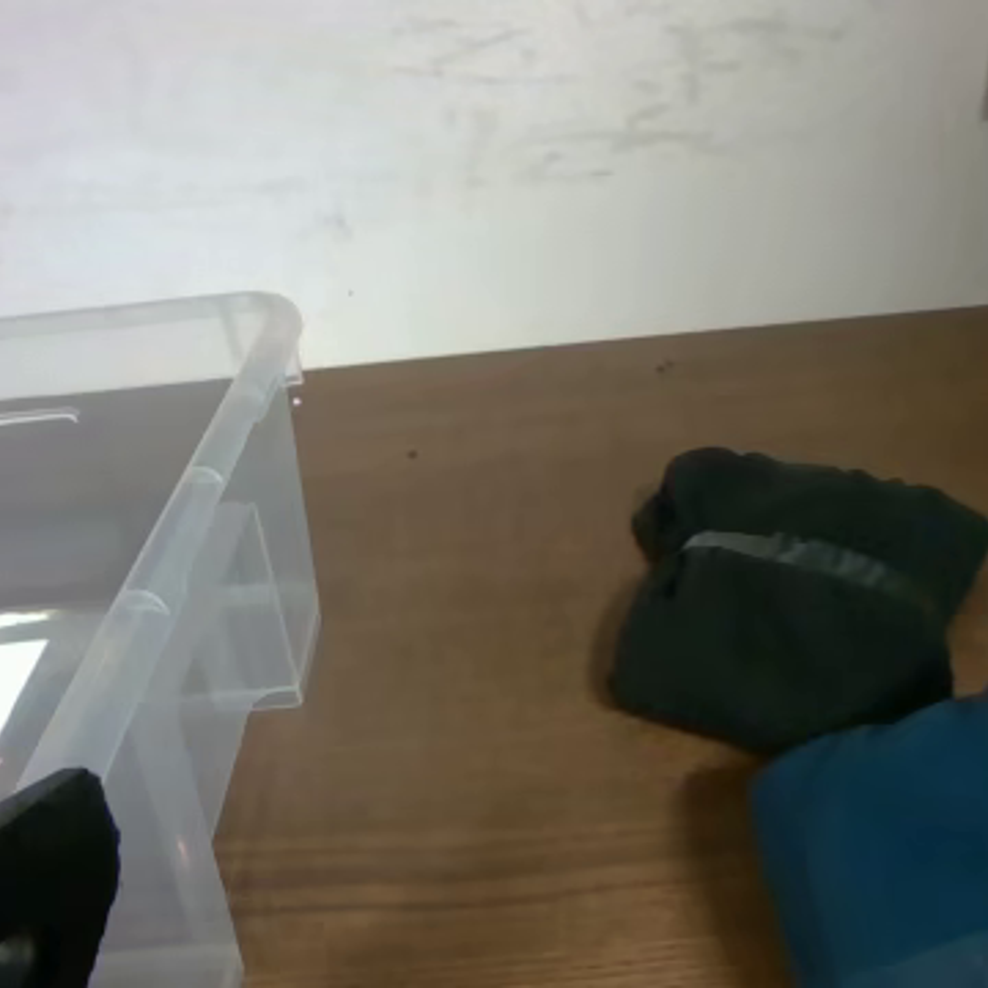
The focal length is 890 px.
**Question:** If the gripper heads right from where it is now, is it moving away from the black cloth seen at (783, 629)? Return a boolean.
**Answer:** false

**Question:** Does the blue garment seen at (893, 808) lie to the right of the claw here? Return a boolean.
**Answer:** true

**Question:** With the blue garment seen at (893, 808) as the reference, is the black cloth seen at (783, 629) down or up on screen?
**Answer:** up

